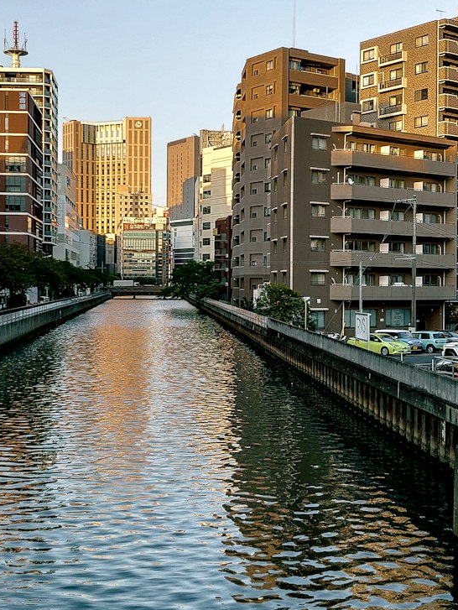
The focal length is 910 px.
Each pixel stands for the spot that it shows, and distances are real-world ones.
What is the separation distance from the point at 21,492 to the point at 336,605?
12132 mm

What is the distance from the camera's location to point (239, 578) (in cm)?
1928

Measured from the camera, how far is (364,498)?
27078 mm

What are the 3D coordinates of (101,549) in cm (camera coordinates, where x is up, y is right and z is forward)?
(-560, -295, 2099)

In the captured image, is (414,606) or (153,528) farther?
(153,528)

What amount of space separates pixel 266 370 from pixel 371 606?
47.6m

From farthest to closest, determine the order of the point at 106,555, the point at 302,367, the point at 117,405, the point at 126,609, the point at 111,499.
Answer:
the point at 302,367 → the point at 117,405 → the point at 111,499 → the point at 106,555 → the point at 126,609

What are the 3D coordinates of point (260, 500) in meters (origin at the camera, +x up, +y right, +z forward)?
(-5.57, 0.88, 26.28)

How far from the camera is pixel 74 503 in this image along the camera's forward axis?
25.4 metres

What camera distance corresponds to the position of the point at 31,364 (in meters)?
67.5

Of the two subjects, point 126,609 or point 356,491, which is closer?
point 126,609

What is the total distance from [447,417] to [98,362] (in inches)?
1576

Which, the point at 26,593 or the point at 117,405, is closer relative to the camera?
the point at 26,593

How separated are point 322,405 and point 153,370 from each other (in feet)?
56.9

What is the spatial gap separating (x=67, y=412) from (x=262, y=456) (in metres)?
13.4

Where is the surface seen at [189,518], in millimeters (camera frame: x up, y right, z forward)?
(-5585, -1037, 24083)

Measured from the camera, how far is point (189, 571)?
19.6 m

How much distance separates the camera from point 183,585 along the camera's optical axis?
61.5ft

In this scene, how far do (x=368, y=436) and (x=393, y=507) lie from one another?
12.7 m

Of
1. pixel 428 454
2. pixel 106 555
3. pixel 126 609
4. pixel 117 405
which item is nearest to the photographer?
pixel 126 609

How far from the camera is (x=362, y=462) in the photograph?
108ft

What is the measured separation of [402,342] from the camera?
66.7 m

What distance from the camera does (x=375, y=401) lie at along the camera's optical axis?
42717 mm
